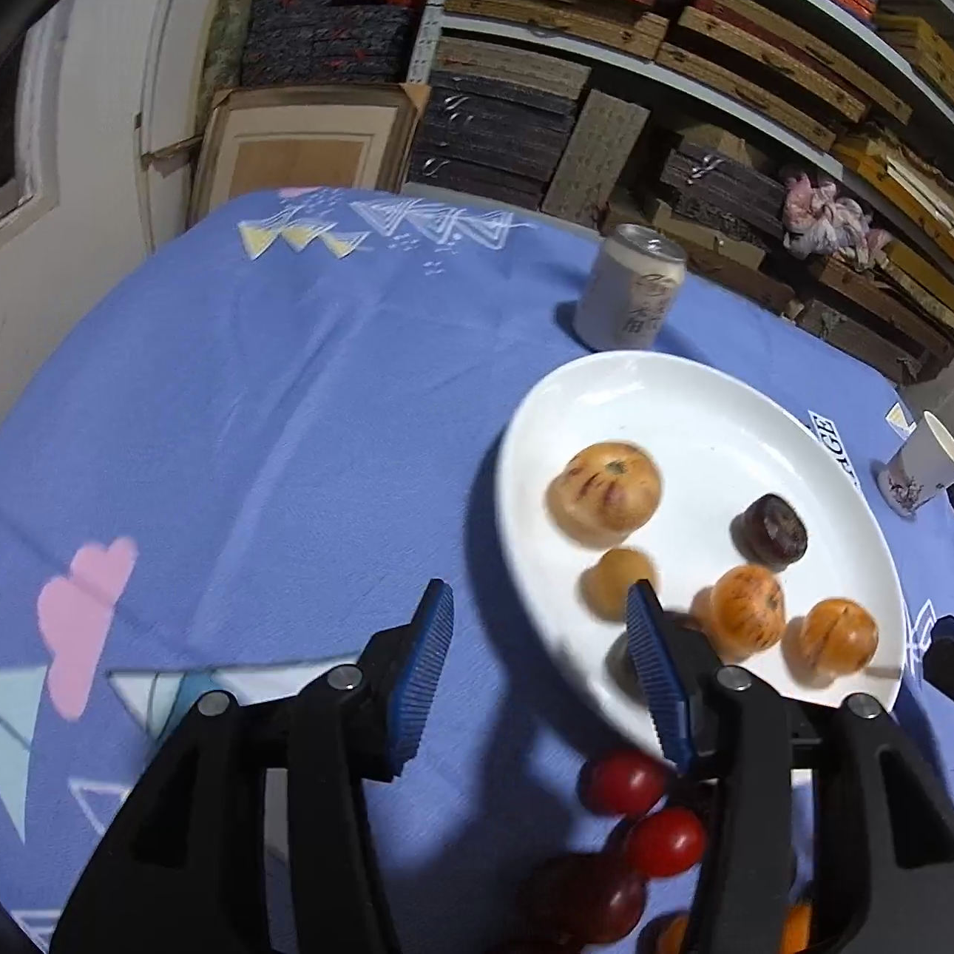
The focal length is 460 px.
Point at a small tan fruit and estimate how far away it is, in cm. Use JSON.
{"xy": [616, 583], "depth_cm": 17.4}
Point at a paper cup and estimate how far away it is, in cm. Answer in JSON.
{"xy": [923, 463], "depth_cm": 29.4}
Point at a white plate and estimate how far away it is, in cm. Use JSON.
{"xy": [701, 407], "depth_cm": 28.8}
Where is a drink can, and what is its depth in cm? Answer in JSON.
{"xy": [631, 289], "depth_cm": 28.1}
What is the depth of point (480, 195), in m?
1.074
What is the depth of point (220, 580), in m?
0.150
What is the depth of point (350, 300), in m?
0.281
